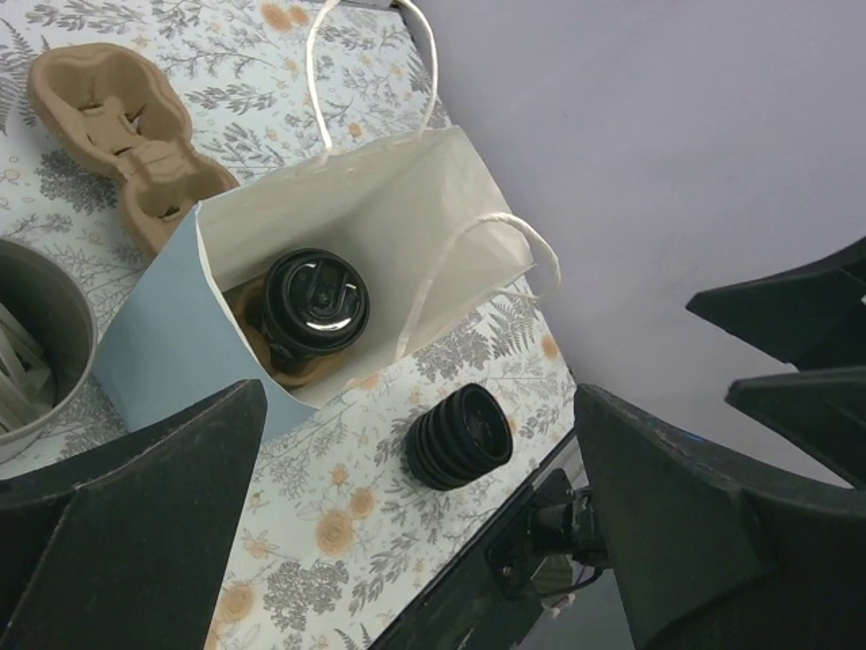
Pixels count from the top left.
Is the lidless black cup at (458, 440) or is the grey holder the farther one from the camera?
The lidless black cup
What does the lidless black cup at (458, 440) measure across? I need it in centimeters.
11.8 centimetres
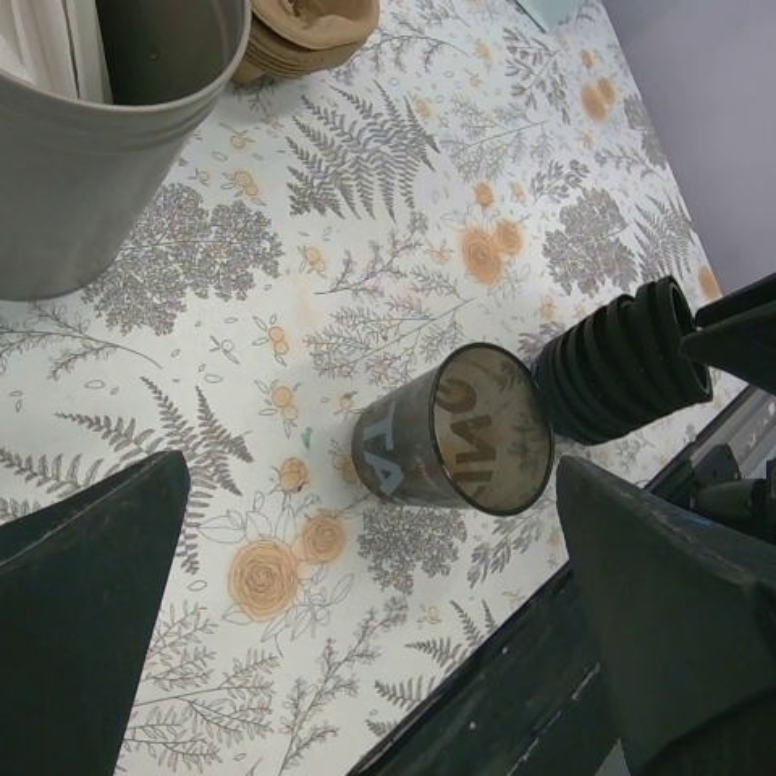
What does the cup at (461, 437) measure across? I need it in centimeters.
10.6 centimetres
